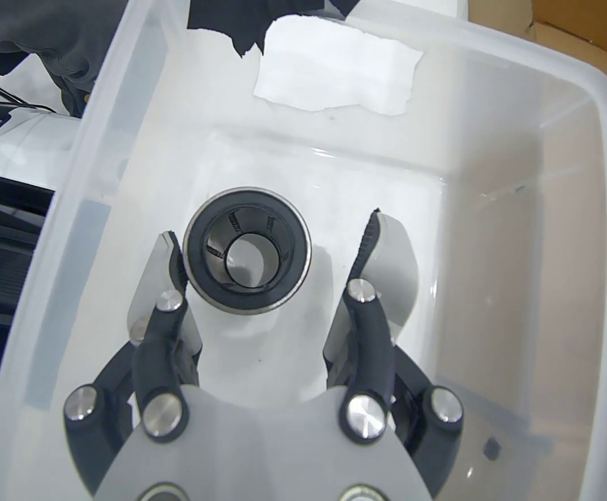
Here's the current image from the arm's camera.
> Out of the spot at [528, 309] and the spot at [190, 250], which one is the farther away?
The spot at [528, 309]
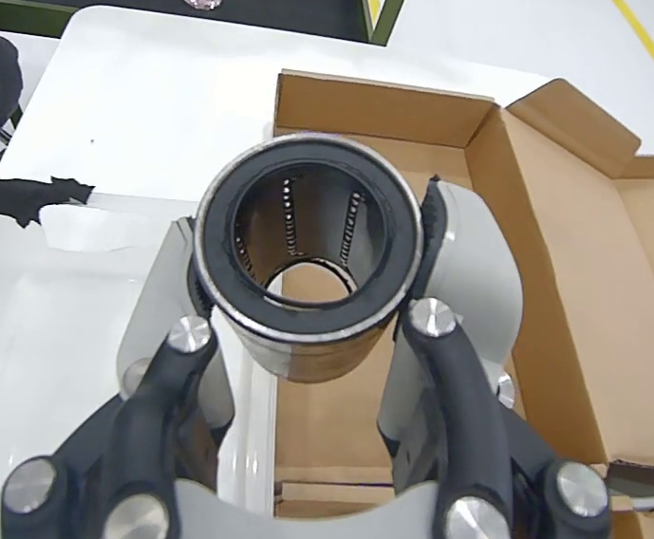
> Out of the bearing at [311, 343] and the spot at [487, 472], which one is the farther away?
The bearing at [311, 343]
